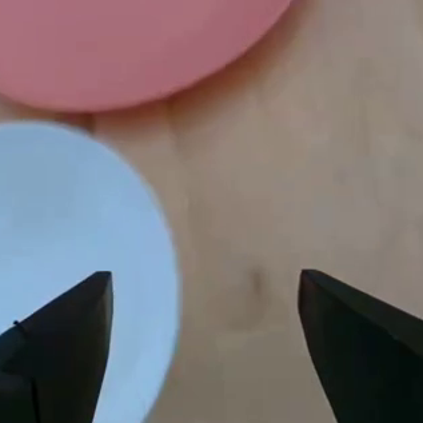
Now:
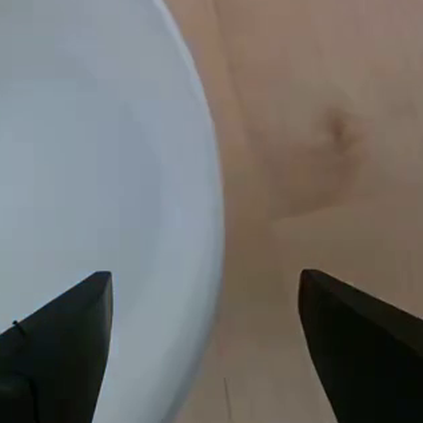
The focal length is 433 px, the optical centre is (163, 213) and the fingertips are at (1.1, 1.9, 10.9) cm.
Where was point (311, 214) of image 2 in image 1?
[241, 331]
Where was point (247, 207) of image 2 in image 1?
[200, 324]
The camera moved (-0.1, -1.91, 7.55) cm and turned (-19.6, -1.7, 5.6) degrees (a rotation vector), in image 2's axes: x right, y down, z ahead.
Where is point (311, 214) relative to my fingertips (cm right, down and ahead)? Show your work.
Match in image 1: (241, 331)
Lens distortion: small
With the camera's turn undone = (241, 331) rotated by (19.6, 1.7, -5.6) degrees = (256, 172)
Shift in x = 256 - 311 = -55 px
Pixels from centre = 256 - 163 = 93 px
Depth = (focal length * move right - pixels from centre * move ahead) / shift = (433 * (-0.1) - 93 * 7.55) / (-55) = (-43.3 - 702.15) / (-55) = -745.45 / (-55) = 13.6 cm
Right of the camera = (x - centre x) * depth / focal length = (311 - 163) * 13.6 / 433 = 4.6 cm
Down from the camera = (y - centre y) * depth / focal length = (214 - 213) * 13.6 / 433 = 0.0 cm
From the fingertips = (right, down, depth) - fingertips = (4.6, 0.0, 13.6) - (1.1, 1.9, 10.9) = (3.5, -1.9, 2.7) cm
Between the fingers? no
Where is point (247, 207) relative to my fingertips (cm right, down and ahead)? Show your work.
Match in image 1: (200, 324)
Lens distortion: small
With the camera's turn undone = (200, 324) rotated by (19.6, 1.7, -5.6) degrees = (215, 169)
Shift in y = 169 - 207 = -38 px
Pixels from centre = 169 - 213 = -44 px
Depth = (focal length * move down - pixels from centre * move ahead) / shift = (433 * (-1.91) - (-44) * 7.55) / (-38) = (-827.03 - (-332.2)) / (-38) = -494.83 / (-38) = 13.0 cm
Right of the camera = (x - centre x) * depth / focal length = (247 - 163) * 13.0 / 433 = 2.5 cm
Down from the camera = (y - centre y) * depth / focal length = (207 - 213) * 13.0 / 433 = -0.2 cm
From the fingertips = (right, down, depth) - fingertips = (2.5, -0.2, 13.0) - (1.1, 1.9, 10.9) = (1.4, -2.1, 2.1) cm
Between the fingers? no
